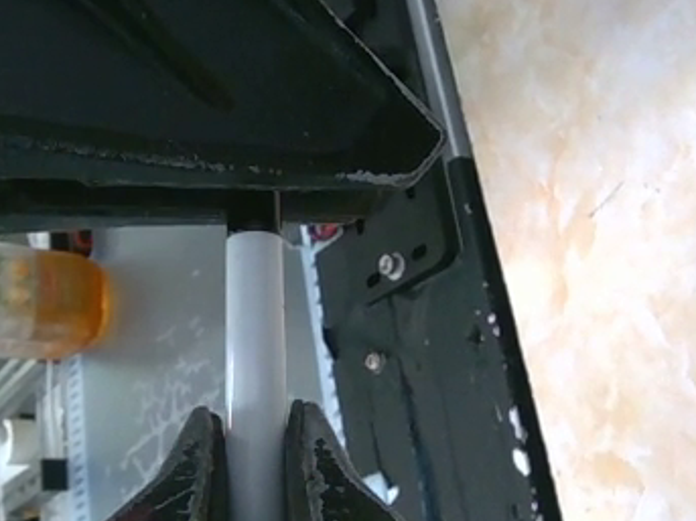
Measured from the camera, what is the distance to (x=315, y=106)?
0.134 meters

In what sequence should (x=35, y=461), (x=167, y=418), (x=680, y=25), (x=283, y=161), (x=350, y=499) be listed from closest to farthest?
(x=350, y=499) → (x=283, y=161) → (x=680, y=25) → (x=167, y=418) → (x=35, y=461)

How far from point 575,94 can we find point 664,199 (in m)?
0.066

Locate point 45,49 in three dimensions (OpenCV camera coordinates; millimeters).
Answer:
(-42, -29, 119)

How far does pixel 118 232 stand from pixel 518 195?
16.76 inches

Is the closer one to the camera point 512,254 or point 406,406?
point 512,254

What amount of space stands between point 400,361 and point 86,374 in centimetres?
41.3

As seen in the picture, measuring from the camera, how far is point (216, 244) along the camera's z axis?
23.54 inches

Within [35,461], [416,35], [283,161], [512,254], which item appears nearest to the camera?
[283,161]

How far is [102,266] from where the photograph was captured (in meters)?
0.745

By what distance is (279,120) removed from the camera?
0.131 meters

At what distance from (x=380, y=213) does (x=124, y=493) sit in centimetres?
34.7

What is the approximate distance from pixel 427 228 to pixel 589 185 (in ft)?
0.284

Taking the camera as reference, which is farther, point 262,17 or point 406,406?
point 406,406

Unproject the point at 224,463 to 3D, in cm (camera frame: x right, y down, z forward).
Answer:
(-1.7, 2.8, 11.9)

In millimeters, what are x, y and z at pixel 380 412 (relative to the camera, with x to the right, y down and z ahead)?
(16, 77, 441)

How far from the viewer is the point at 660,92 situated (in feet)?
1.135

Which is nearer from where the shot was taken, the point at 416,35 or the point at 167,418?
the point at 416,35

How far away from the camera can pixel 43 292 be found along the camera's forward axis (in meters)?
0.687

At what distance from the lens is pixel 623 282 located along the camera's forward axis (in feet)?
1.140

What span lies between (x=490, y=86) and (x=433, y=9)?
0.066 metres

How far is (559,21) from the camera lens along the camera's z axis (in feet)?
1.282

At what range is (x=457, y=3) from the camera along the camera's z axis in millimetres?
444
